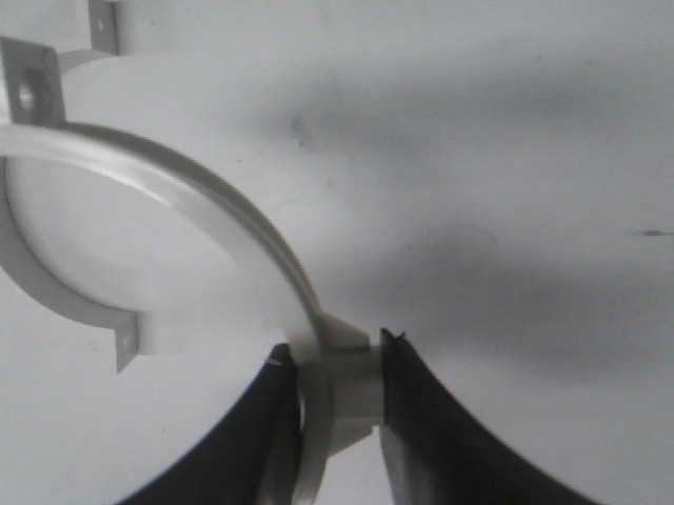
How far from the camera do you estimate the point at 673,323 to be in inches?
8.84

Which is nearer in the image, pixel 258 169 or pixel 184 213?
pixel 184 213

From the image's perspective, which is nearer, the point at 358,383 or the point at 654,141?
the point at 358,383

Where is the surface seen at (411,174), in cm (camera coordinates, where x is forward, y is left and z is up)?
(22.0, -3.3, 2.8)

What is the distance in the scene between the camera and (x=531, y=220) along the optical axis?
221 millimetres

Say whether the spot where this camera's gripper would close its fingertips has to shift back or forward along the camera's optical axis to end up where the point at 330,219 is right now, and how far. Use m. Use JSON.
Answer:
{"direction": "forward", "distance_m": 0.109}

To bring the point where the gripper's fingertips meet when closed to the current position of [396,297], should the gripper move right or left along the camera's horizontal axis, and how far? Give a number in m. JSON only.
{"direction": "right", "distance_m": 0.025}

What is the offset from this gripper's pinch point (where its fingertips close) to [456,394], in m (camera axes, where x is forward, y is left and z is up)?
(0.120, -0.053, -0.038)

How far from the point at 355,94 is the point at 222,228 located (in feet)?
0.43

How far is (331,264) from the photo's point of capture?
0.23 metres

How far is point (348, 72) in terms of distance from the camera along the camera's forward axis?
0.704 feet

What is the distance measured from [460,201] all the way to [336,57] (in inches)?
3.13

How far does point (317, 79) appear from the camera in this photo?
216 mm

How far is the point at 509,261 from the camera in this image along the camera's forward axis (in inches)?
8.83

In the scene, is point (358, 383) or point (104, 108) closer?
point (358, 383)

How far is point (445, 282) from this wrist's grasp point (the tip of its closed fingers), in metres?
0.12

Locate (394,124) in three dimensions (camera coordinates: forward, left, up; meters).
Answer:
(0.217, -0.025, 0.048)

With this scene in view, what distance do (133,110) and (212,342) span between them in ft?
0.35

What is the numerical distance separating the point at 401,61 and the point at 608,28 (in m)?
0.08

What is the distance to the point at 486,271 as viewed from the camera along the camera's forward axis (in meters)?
0.23

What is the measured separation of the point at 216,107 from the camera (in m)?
0.22

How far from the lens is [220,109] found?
0.22 meters

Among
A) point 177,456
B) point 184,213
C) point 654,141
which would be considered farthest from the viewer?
point 177,456

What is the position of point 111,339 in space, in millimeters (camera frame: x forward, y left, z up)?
(219, 93, -41)

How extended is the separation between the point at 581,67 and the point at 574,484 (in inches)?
7.26

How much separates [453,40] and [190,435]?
21.2 centimetres

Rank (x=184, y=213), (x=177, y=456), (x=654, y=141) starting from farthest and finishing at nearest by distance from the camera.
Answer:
1. (x=177, y=456)
2. (x=654, y=141)
3. (x=184, y=213)
